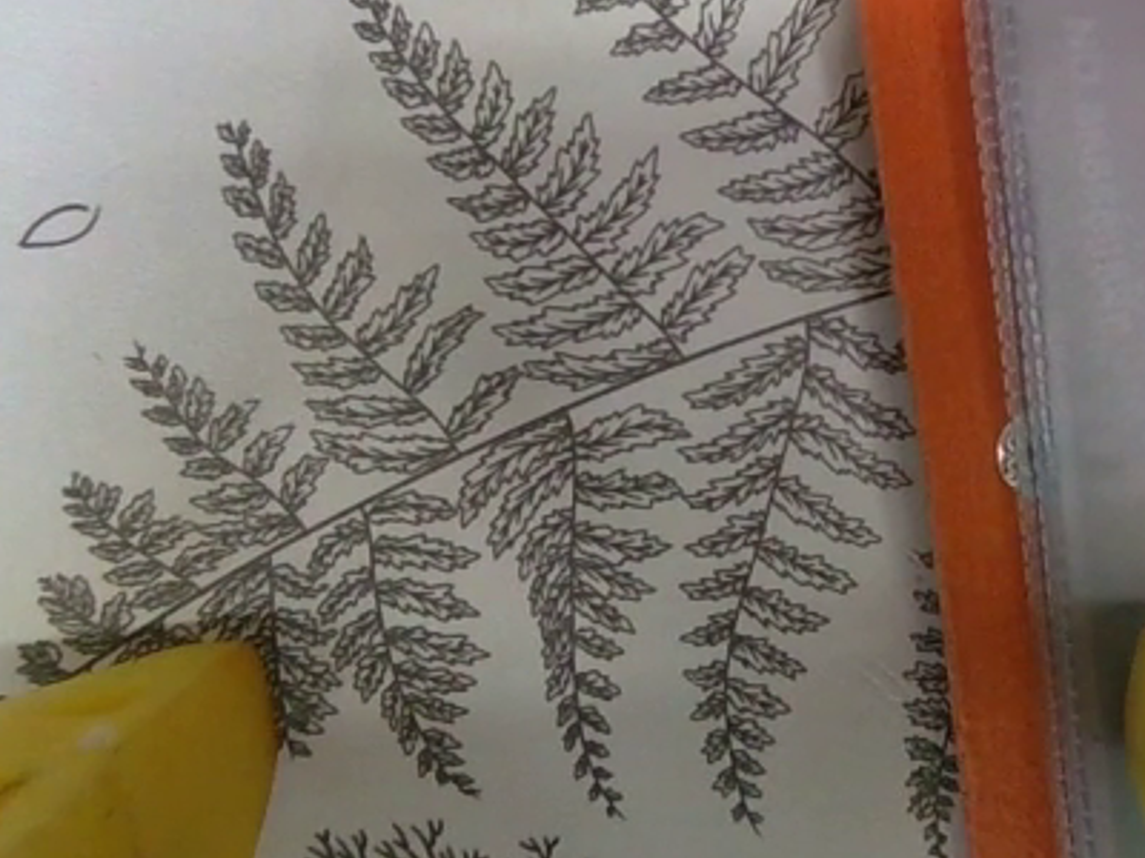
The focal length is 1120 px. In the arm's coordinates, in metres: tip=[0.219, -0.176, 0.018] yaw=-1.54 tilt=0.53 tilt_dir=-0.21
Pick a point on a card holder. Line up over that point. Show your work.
Card holder: pixel (926, 310)
Spot straight below the gripper: (688, 669)
Offset right in the picture ≈ 0.021 m
Offset up in the picture ≈ 0.031 m
Picture right, in the arm's axes = (cos(yaw), sin(yaw)) = (cos(-1.54), sin(-1.54)) = (0.031, -1.000)
Picture up, in the arm's axes = (-sin(yaw), cos(yaw)) = (1.000, 0.031)
Move = offset right × picture right + offset up × picture up = 0.021 × (0.031, -1.000) + 0.031 × (1.000, 0.031) = (0.032, -0.020) m
Target = tip + move = (0.219, -0.176) + (0.032, -0.020) = (0.251, -0.196) m
Length of the move = √(0.032² + (-0.020)²) = 0.038 m
Lined up already (within 0.02 m)? 0.038 ≥ 0.02, so no
